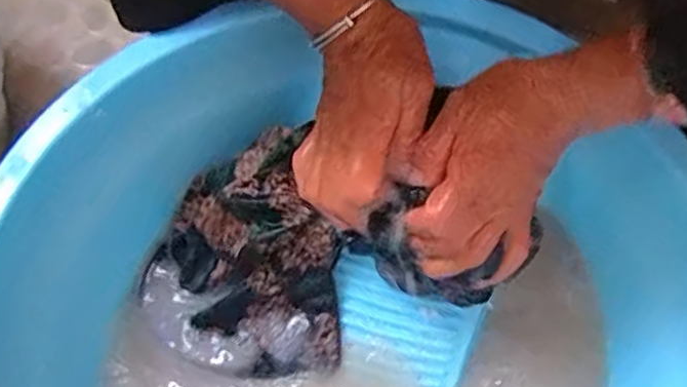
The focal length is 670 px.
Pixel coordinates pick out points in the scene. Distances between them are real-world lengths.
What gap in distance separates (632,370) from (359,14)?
0.298 meters

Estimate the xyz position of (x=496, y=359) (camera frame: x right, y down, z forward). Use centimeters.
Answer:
(11.2, 12.1, 47.6)

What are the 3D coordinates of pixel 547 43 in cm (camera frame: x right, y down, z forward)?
(14.1, -10.3, 46.6)

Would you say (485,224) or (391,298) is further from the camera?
(391,298)

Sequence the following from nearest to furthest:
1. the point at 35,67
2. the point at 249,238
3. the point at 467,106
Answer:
the point at 467,106
the point at 249,238
the point at 35,67

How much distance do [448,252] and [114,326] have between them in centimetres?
25.8

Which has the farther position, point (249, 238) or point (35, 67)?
point (35, 67)

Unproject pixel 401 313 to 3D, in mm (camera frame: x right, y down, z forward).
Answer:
(42, 86, 474)

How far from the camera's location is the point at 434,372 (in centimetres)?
47.0

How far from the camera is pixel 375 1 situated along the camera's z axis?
40.2 centimetres

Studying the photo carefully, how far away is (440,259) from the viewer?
0.409 m

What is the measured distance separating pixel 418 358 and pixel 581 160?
0.611 feet

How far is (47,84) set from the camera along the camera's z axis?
65.5cm

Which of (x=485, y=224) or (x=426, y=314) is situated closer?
(x=485, y=224)

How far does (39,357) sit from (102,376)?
48mm

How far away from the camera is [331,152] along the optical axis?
1.354 ft

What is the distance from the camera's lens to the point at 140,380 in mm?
482

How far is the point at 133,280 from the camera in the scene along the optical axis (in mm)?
510

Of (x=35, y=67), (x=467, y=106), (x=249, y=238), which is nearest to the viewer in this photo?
(x=467, y=106)

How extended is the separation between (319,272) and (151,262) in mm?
143

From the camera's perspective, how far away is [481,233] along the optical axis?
39.7 cm

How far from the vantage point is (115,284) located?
49.9 centimetres

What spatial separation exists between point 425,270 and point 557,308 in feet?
0.416
